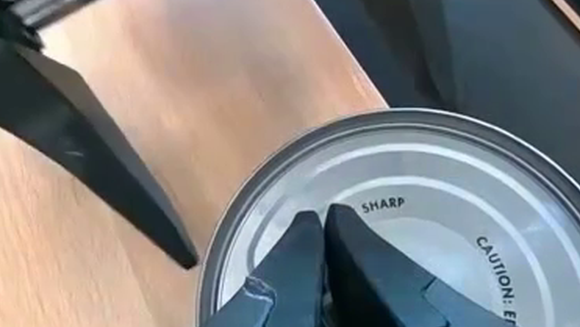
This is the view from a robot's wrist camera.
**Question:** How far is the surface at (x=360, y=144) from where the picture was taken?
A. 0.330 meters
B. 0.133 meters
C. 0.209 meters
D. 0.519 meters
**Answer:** B. 0.133 meters

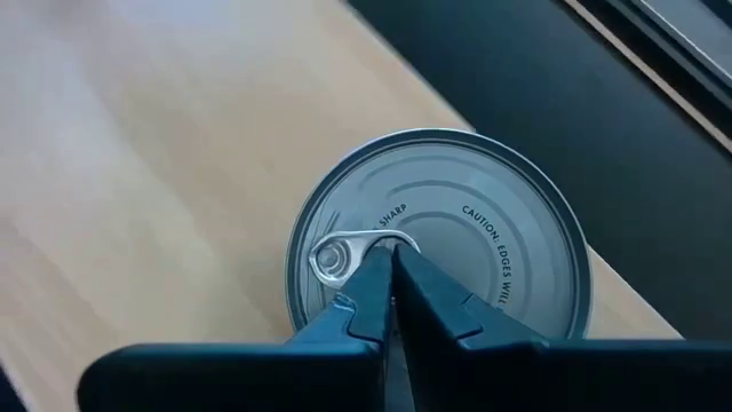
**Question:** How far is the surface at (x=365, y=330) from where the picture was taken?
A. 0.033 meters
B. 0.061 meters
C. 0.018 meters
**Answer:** B. 0.061 meters

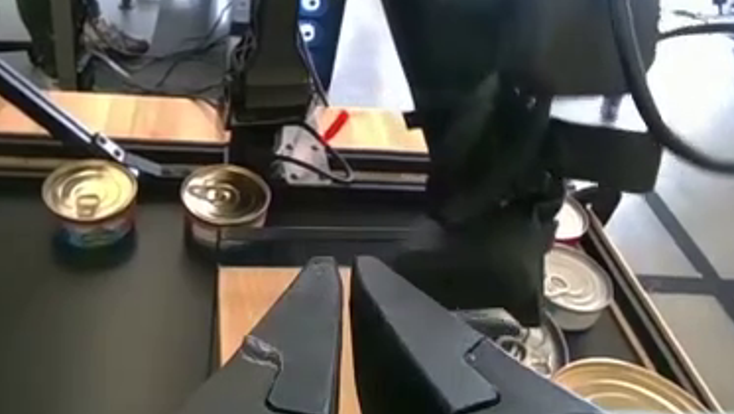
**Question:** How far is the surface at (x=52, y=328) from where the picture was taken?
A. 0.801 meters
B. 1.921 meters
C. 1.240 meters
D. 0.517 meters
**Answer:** D. 0.517 meters

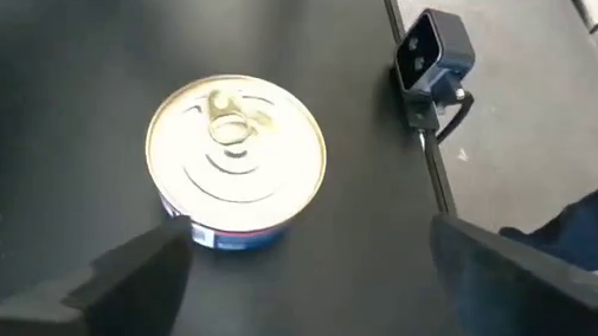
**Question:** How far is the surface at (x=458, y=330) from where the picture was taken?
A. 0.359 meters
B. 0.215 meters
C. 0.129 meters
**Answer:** B. 0.215 meters

